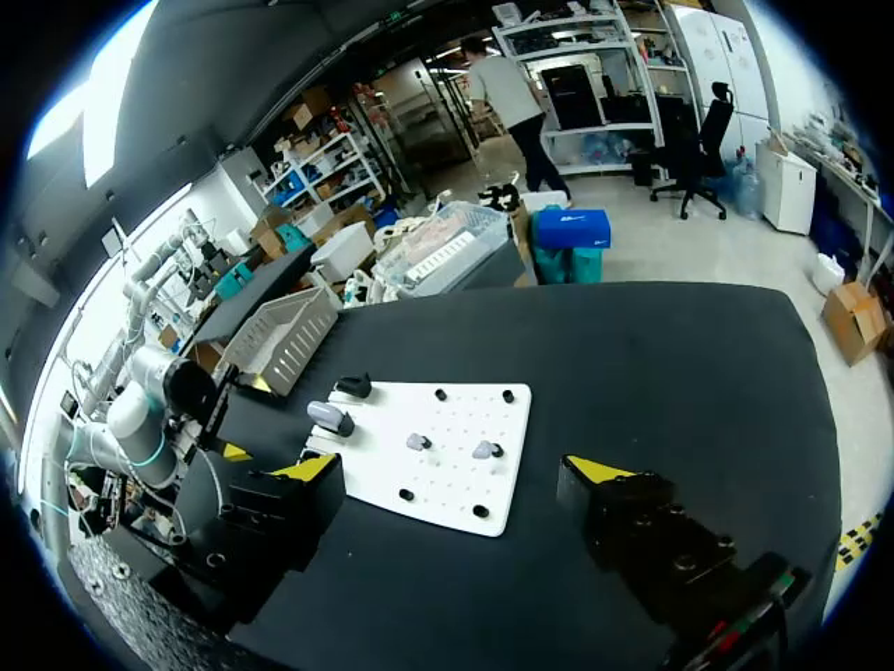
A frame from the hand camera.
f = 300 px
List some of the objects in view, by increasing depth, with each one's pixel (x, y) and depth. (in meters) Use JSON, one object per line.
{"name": "gray plastic peg", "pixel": [416, 442], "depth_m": 0.273}
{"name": "white pegboard", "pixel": [408, 450], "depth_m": 0.307}
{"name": "gray plastic peg", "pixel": [326, 415], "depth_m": 0.323}
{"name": "beige plastic basket", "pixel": [278, 341], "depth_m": 0.477}
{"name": "clear plastic bin", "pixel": [433, 257], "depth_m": 0.846}
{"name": "blue box", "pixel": [553, 228], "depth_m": 1.135}
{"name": "cardboard box", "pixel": [356, 213], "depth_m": 2.726}
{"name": "cardboard box", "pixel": [264, 234], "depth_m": 2.813}

